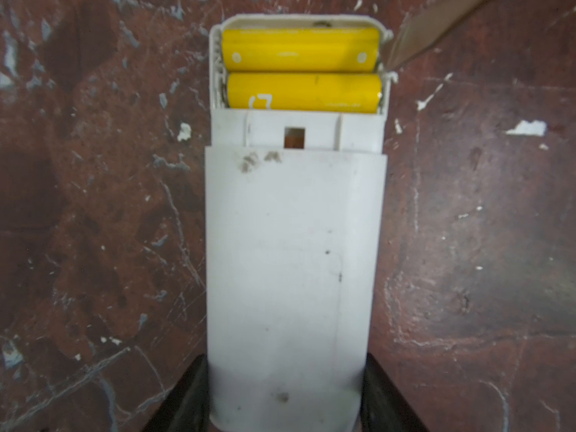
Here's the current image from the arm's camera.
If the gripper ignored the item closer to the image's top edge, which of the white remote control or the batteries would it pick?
the white remote control
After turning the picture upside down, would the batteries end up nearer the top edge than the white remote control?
no
